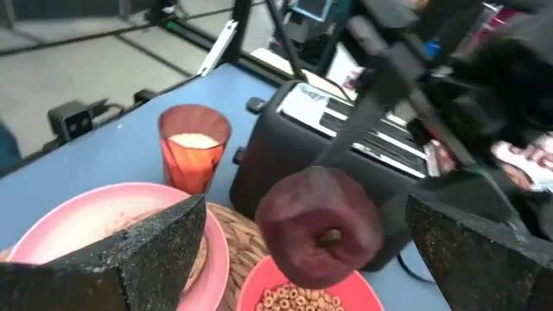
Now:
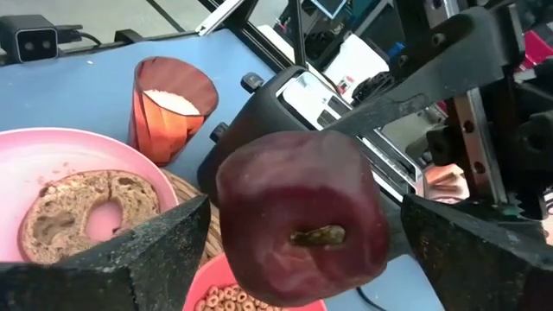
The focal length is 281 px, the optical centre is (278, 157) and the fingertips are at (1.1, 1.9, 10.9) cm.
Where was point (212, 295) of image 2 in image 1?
[267, 296]
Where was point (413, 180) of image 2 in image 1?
[424, 153]
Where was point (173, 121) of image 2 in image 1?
[198, 156]
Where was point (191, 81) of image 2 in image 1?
[204, 119]
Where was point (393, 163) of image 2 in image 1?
[404, 143]
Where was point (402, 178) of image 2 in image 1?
[413, 154]
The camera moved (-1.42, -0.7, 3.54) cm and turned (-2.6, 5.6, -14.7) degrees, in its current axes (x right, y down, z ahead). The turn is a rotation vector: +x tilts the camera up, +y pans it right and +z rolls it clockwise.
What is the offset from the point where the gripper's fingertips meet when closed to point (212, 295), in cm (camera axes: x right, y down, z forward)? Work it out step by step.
Match in image 1: (267, 296)
Lens distortion: small
With the camera's turn undone = (267, 296) rotated by (2.6, -5.6, 14.7) degrees = (207, 272)
Parallax in y = 272 − 295 = -23 px
Pixels from centre = 272 − 157 = 115 px
Depth = (focal length × move down − pixels from centre × move ahead) / parallax = (281 × (-0.7) − 115 × 3.54) / (-23) = (-196.7 − 407.1) / (-23) = -603.8 / (-23) = 26.3 cm
Right of the camera = (x − centre x) × depth / focal length = (212 − 278) × 26.3 / 281 = -6.2 cm
Down from the camera = (y − centre y) × depth / focal length = (295 − 157) × 26.3 / 281 = 12.9 cm
From the fingertips = (right, down, depth) − fingertips = (-6.2, 12.9, 26.3) − (1.1, 1.9, 10.9) = (-7.3, 11.0, 15.4) cm
Between the fingers? no
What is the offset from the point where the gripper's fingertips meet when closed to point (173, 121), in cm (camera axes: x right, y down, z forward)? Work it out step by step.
Match in image 1: (198, 156)
Lens distortion: small
With the camera's turn undone = (198, 156) rotated by (2.6, -5.6, 14.7) degrees = (172, 119)
Parallax in y = 119 − 121 = -2 px, too small to triangulate
Depth ≈ 28.0 cm
Right of the camera = (x − centre x) × depth / focal length = (173 − 278) × 28.0 / 281 = -10.5 cm
Down from the camera = (y − centre y) × depth / focal length = (121 − 157) × 28.0 / 281 = -3.6 cm
From the fingertips = (right, down, depth) − fingertips = (-10.5, -3.6, 28.0) − (1.1, 1.9, 10.9) = (-11.6, -5.5, 17.1) cm
Between the fingers? no
